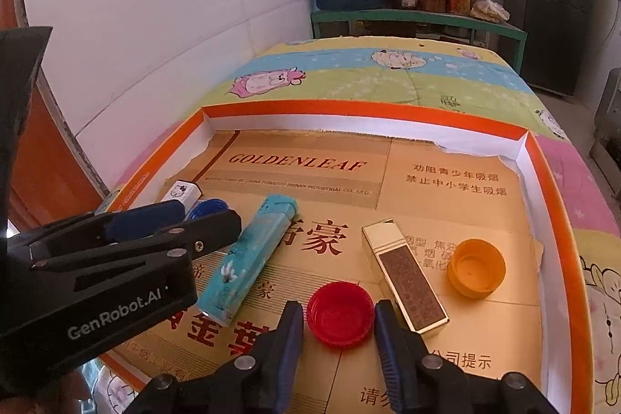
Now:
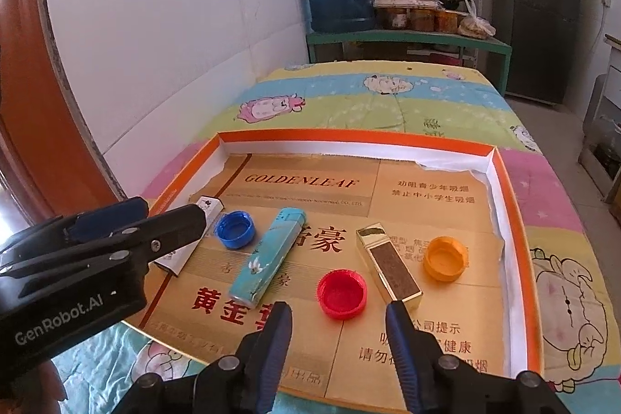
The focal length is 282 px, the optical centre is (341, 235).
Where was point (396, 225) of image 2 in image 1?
[411, 221]
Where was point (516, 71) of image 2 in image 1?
[527, 59]
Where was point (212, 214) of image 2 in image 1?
[188, 203]
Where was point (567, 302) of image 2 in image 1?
[608, 323]
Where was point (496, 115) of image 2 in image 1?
[518, 97]
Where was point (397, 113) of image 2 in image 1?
[409, 87]
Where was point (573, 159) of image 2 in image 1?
[585, 152]
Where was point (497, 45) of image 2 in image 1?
[510, 29]
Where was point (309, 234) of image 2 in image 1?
[301, 230]
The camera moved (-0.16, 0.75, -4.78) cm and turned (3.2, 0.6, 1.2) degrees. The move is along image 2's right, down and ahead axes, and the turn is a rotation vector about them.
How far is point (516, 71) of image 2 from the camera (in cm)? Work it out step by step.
Match in image 1: (527, 59)
Lens distortion: too large to triangulate
Estimated depth ≈ 149.2 cm
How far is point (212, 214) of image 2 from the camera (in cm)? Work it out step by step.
Match in image 1: (188, 203)
Lens distortion: too large to triangulate
Estimated depth ≈ 22.8 cm
